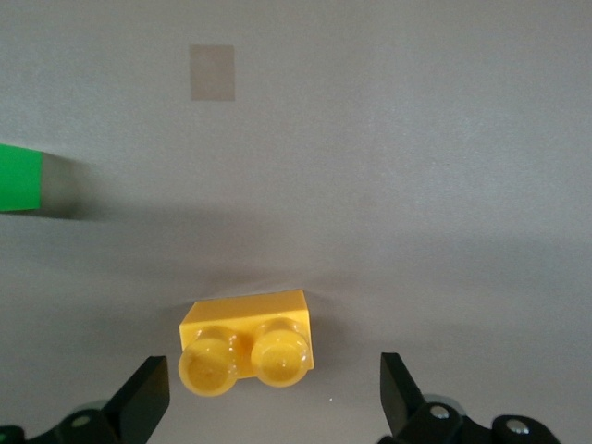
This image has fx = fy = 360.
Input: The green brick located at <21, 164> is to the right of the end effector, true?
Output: nope
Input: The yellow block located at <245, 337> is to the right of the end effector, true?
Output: nope
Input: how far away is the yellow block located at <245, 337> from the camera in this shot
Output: 0.173 metres
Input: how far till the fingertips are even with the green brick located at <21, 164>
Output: 0.019 metres
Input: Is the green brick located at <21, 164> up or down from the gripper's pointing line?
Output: up
